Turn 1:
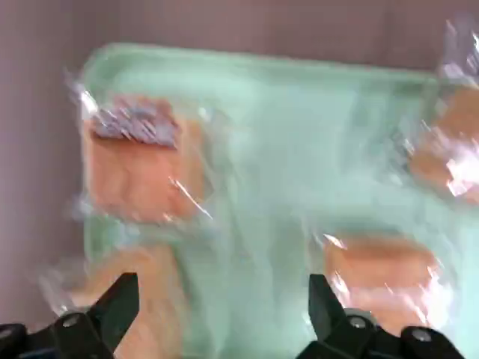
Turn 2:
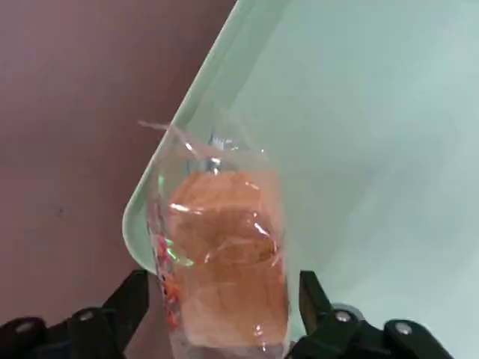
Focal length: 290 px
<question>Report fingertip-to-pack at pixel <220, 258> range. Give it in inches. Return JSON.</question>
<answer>{"answer_in": 1.2}</answer>
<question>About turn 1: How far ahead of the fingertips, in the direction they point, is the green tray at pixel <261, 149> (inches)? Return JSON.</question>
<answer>{"answer_in": 3.4}</answer>
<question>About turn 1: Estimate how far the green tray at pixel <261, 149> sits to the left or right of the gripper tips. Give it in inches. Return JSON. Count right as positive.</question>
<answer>{"right_in": 0.9}</answer>
